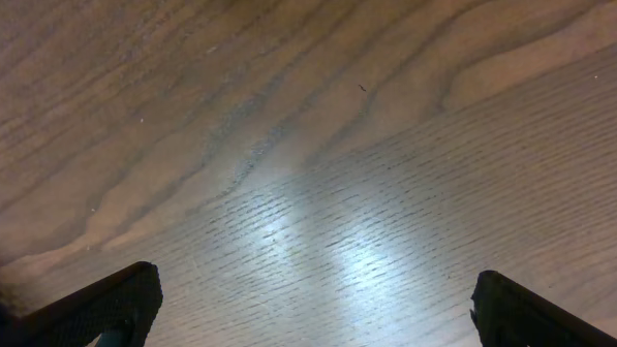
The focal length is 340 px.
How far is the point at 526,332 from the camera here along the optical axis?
0.241ft

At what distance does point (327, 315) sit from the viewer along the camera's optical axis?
231 mm

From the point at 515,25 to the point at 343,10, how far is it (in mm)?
81

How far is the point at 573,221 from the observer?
192 millimetres

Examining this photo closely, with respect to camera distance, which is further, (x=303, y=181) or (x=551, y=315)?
(x=303, y=181)

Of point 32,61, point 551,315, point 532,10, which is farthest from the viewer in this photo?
point 32,61

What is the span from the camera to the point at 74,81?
17.4 cm

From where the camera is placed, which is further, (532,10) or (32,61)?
(32,61)

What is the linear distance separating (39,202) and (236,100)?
0.14 metres

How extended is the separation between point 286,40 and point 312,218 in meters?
0.10

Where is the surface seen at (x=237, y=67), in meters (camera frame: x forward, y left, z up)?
(0.167, 0.036, 0.053)

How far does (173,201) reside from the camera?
0.658ft

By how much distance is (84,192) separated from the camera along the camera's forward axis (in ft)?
0.66

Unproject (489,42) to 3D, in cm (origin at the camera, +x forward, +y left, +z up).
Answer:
(15.7, -8.6, 6.2)

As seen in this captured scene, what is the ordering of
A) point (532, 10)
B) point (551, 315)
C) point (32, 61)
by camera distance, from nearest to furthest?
1. point (551, 315)
2. point (532, 10)
3. point (32, 61)

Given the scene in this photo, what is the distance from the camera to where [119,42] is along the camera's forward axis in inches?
6.50

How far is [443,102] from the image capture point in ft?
0.55

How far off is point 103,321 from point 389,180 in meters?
0.15

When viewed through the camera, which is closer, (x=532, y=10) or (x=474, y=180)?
(x=532, y=10)

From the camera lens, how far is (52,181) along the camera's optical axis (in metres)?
0.20

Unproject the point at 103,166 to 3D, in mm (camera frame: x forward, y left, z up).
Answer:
(193, 118, 4)

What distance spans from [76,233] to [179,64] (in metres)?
0.13

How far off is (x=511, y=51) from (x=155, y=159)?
0.19 m
